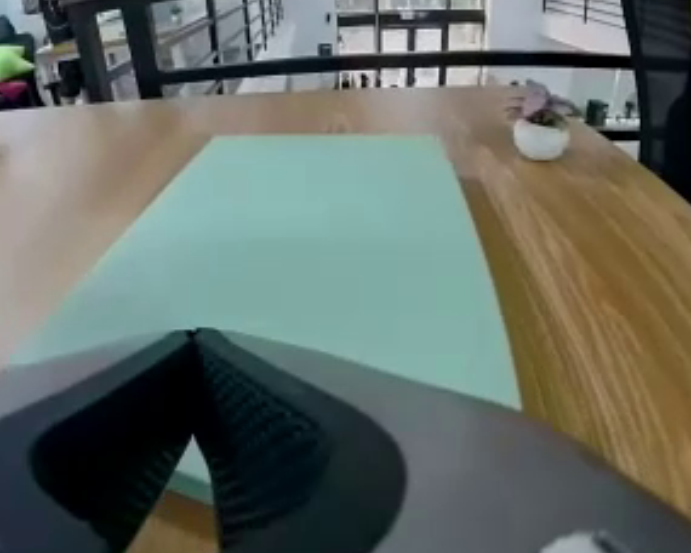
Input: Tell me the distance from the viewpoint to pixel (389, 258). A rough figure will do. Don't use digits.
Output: Nine inches
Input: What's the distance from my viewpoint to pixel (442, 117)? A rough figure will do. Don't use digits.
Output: Twenty inches
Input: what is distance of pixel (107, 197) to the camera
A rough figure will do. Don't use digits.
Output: Thirteen inches
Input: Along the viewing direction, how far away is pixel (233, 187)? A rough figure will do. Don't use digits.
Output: Eleven inches
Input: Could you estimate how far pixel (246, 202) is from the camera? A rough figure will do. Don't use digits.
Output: Ten inches
